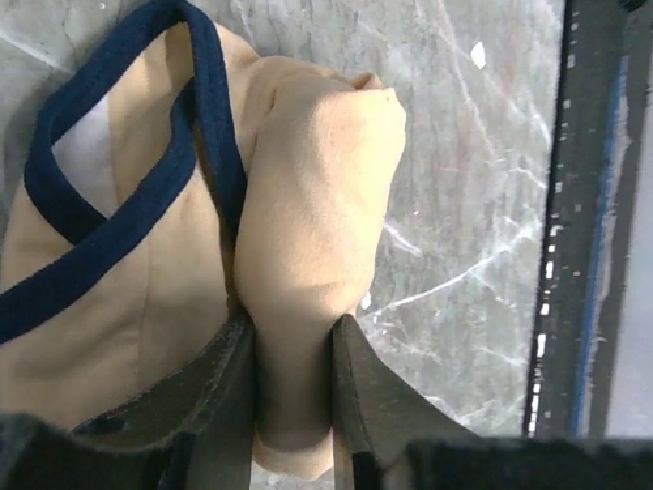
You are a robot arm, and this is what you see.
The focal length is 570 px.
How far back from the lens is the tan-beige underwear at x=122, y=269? approximately 0.113 m
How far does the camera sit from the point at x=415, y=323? approximately 0.217 m
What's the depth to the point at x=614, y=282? approximately 0.357 m
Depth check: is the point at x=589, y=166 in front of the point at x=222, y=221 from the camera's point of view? no
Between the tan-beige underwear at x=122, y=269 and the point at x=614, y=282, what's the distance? approximately 0.332 m
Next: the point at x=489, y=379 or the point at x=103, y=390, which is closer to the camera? the point at x=103, y=390
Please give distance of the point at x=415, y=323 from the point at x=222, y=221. approximately 0.110 m
